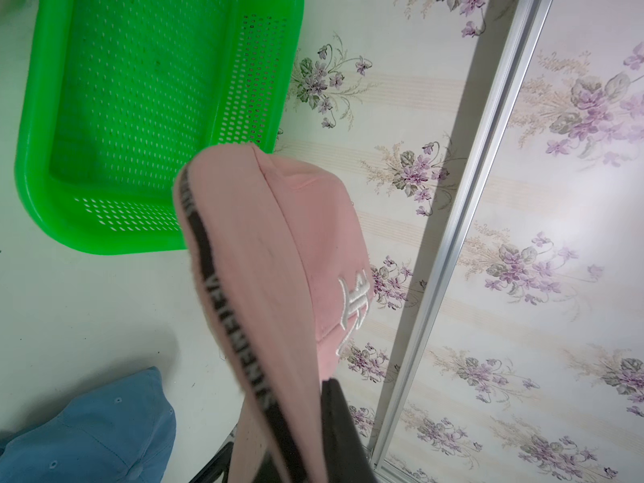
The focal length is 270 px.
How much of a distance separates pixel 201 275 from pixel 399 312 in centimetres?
55.7

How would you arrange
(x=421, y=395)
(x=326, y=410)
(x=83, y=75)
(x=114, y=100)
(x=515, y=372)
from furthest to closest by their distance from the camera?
1. (x=421, y=395)
2. (x=515, y=372)
3. (x=114, y=100)
4. (x=83, y=75)
5. (x=326, y=410)

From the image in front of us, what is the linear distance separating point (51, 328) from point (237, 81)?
371 mm

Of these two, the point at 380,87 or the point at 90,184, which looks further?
the point at 380,87

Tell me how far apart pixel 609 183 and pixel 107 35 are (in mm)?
593

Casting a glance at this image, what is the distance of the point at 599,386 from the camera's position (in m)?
0.450

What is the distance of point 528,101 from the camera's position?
1.129 feet

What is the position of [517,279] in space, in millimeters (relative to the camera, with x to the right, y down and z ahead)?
(312, 57, 439)

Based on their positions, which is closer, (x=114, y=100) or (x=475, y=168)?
(x=114, y=100)

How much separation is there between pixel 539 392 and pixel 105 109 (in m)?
0.768

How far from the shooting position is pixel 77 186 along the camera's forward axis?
0.913 ft

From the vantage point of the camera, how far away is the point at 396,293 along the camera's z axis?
553 millimetres

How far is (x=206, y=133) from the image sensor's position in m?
0.402

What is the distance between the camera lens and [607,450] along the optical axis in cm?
48.7

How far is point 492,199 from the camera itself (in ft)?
1.340

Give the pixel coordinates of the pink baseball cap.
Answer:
[269,259]

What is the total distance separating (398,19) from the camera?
14.46 inches

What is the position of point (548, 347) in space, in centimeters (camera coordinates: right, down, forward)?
(37.8, 16.7, 46.3)
